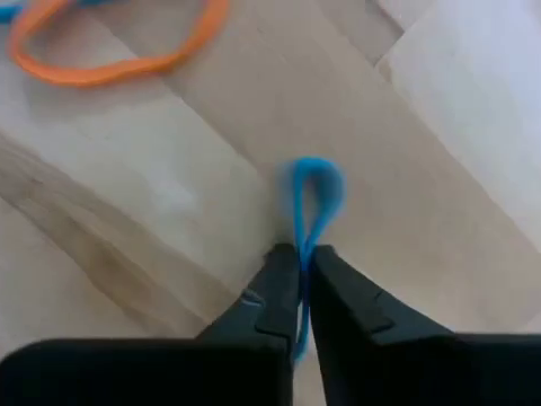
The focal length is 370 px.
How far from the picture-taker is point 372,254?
112mm

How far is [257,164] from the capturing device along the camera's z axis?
10.5 centimetres

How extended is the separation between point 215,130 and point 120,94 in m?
0.03

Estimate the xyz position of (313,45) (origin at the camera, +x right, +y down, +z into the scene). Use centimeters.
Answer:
(1.2, -4.4, 10.1)

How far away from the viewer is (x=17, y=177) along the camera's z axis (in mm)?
100

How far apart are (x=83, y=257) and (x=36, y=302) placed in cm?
1.9

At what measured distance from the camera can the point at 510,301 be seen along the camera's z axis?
0.12 metres

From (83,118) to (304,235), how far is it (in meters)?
0.07

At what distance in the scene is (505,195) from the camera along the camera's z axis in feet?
0.37

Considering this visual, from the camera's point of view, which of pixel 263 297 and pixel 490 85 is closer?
pixel 263 297

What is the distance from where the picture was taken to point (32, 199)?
101 millimetres

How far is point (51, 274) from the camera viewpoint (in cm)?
10.4

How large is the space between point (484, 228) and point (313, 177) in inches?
2.24

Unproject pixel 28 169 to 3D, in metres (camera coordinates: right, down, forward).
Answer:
(-0.066, -0.009, 0.100)

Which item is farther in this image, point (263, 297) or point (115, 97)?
point (115, 97)

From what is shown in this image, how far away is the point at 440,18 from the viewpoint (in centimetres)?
10.3

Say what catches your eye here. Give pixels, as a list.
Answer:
- thin blue rubber band [311,197]
- orange rubber band [117,51]
